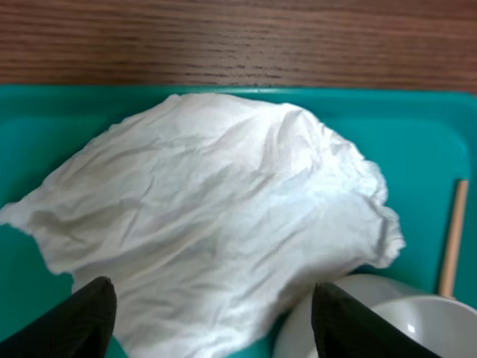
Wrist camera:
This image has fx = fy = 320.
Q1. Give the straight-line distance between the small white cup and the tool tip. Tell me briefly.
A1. About 6 in straight-line.

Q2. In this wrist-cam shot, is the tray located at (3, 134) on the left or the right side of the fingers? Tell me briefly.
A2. Easy: left.

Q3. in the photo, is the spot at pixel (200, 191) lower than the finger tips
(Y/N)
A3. N.

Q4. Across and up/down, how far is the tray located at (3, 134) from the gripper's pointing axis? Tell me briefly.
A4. Move 4 in left and 1 in up.

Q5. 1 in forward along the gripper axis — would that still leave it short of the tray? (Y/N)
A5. Y

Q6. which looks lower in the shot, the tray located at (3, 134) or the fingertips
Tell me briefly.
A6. The fingertips are lower in the shot.

